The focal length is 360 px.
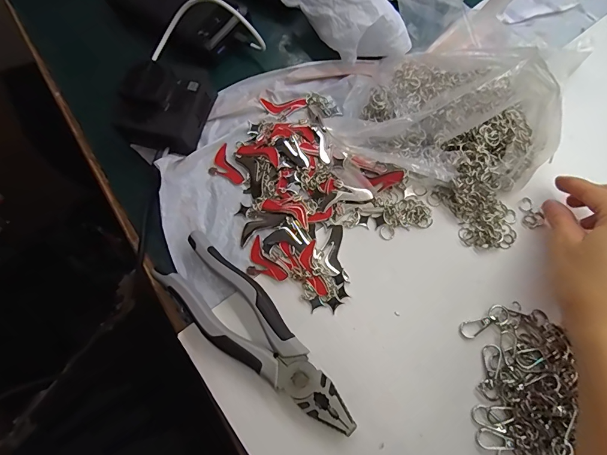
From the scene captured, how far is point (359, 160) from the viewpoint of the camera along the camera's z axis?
1.106 ft

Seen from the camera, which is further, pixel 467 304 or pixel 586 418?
pixel 467 304

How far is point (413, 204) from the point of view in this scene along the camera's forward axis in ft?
1.038

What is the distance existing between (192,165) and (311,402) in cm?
23.5

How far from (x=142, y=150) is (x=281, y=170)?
14.2 cm

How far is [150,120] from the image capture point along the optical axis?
34.5 centimetres

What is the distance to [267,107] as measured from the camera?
0.368 metres

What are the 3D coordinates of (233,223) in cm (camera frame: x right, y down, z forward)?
(-6.3, -0.4, 33.7)

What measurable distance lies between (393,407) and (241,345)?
0.408 ft

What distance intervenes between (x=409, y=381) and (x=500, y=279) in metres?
0.113

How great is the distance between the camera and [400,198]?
0.324m

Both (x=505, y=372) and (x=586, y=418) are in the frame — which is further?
(x=505, y=372)

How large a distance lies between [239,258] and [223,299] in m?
0.036

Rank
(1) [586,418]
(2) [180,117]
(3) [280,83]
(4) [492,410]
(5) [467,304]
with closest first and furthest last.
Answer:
(1) [586,418], (4) [492,410], (5) [467,304], (2) [180,117], (3) [280,83]

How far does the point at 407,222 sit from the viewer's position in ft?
1.035

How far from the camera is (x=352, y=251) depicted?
0.313 m

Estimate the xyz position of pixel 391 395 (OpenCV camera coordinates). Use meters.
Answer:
(0.067, 0.128, 0.274)

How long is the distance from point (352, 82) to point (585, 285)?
0.268 m

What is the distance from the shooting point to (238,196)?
0.343 m

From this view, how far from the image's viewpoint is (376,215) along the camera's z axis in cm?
32.0

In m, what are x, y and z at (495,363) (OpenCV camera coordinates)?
(0.147, 0.104, 0.270)

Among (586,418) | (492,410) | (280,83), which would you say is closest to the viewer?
(586,418)

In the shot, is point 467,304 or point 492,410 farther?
point 467,304
